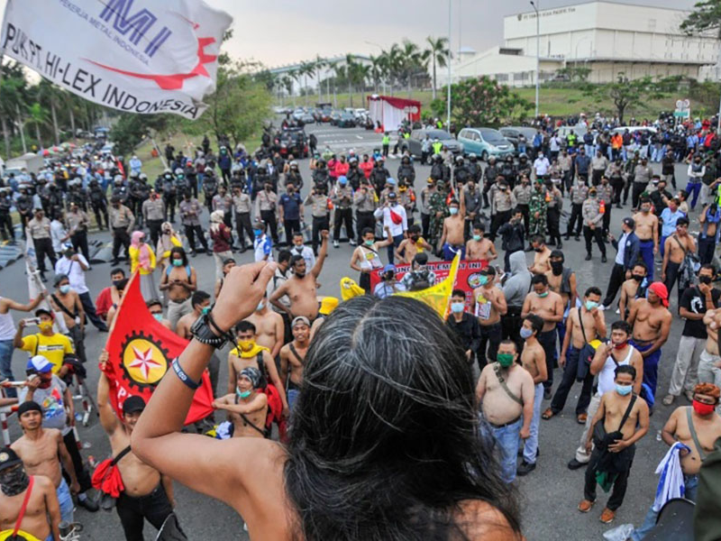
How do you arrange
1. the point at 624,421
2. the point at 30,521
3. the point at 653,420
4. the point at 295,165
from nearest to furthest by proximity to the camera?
1. the point at 30,521
2. the point at 624,421
3. the point at 653,420
4. the point at 295,165

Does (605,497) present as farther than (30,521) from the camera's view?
Yes

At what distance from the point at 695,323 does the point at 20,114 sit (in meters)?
50.5

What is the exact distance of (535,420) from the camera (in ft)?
18.9

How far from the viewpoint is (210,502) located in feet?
17.8

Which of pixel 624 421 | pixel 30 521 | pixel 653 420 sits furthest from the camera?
pixel 653 420

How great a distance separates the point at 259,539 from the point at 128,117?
3928 centimetres

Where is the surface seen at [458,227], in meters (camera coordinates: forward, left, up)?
(10.79, -1.88, 0.83)

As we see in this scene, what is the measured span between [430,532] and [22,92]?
175ft

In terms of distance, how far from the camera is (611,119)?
135 ft

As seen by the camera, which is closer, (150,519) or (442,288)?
(150,519)

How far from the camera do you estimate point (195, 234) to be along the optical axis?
51.2ft

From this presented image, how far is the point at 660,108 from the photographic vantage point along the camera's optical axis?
49168mm

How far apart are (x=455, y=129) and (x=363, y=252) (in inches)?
1110

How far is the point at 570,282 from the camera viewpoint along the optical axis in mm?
7843

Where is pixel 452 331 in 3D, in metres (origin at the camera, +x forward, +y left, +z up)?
(1.15, -0.19, -0.13)

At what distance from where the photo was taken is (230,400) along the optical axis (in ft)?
17.6

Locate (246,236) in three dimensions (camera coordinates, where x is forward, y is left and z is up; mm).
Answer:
(15322, 3147, 932)

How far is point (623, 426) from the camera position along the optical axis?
195 inches

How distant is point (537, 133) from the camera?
25.6 metres

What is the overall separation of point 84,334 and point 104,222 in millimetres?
10556

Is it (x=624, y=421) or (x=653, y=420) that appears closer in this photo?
(x=624, y=421)

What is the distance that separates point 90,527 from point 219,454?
5040 millimetres
